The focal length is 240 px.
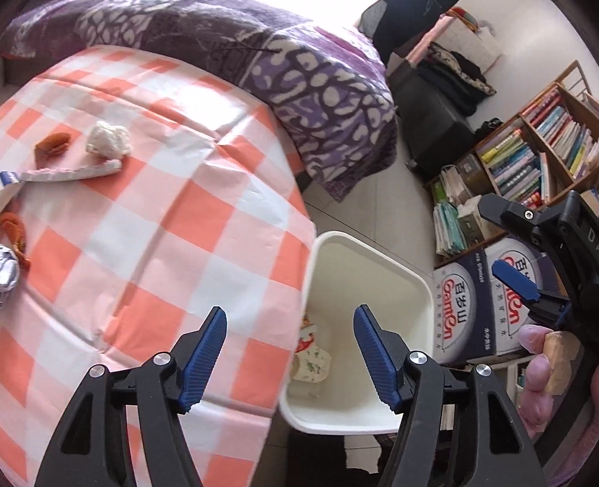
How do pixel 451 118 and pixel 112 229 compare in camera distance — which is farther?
pixel 451 118

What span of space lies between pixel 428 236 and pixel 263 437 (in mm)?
990

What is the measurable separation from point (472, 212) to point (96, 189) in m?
0.979

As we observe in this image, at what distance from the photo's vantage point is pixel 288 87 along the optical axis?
0.361m

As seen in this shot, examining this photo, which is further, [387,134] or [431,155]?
[431,155]

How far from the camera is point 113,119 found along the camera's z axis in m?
0.197

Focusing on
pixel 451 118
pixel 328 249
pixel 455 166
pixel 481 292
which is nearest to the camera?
pixel 328 249

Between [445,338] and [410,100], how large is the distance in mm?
1407

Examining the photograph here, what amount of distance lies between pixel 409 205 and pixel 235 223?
35.53 inches

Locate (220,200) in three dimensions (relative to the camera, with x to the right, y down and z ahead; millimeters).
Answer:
(-78, -43, 228)

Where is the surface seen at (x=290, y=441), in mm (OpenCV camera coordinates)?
(-14, 397, 365)

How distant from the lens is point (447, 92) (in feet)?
3.694

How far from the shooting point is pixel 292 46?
32.6cm

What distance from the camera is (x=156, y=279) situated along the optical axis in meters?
0.172

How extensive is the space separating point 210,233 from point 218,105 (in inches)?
7.99

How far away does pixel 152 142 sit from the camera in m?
0.214

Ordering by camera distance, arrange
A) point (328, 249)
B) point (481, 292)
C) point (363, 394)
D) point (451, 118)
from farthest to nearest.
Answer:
1. point (451, 118)
2. point (481, 292)
3. point (363, 394)
4. point (328, 249)

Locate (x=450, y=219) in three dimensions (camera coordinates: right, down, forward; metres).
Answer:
(0.586, -0.096, 0.802)

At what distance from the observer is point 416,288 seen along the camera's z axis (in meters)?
0.335

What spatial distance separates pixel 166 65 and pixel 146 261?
0.352 meters

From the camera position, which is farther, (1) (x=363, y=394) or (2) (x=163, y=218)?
(1) (x=363, y=394)

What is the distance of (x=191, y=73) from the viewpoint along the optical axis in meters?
0.295

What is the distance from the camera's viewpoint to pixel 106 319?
0.137 m
